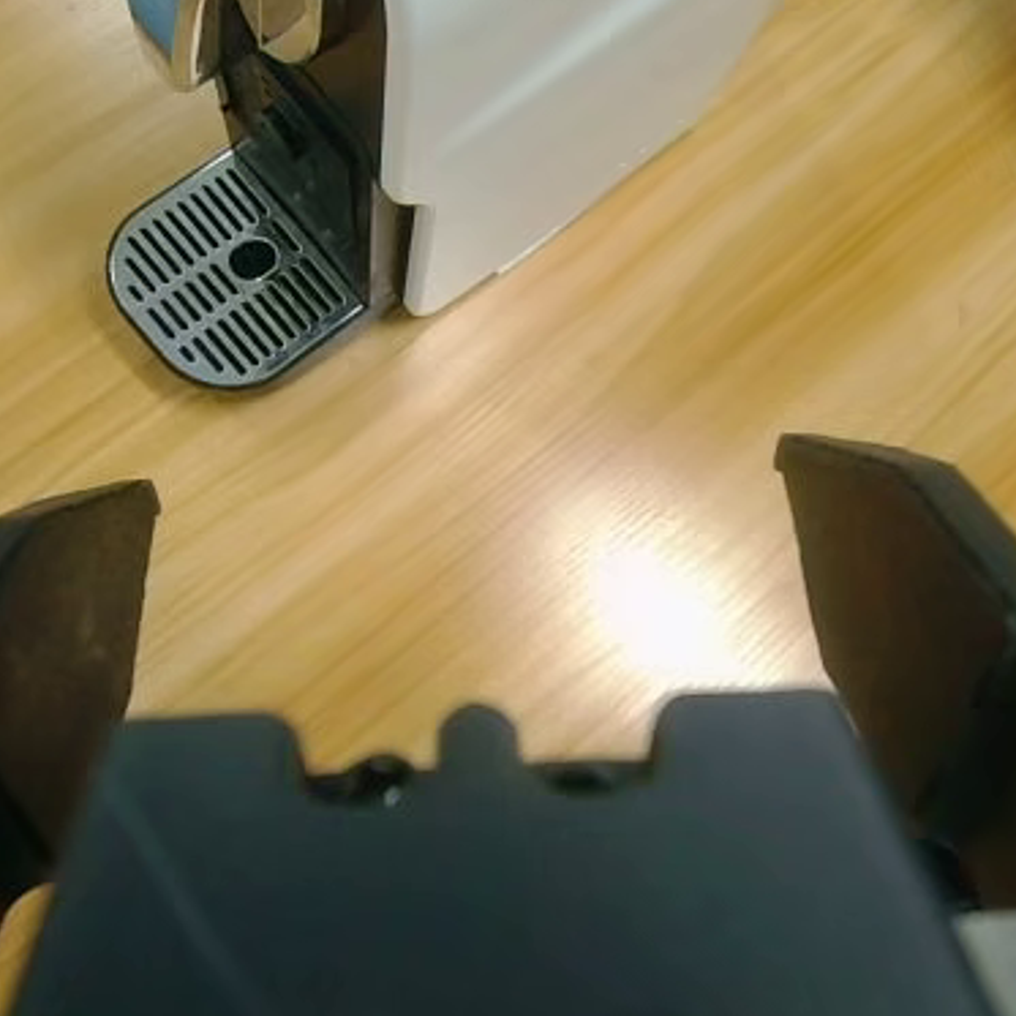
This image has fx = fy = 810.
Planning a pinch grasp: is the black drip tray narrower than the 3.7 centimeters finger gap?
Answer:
No
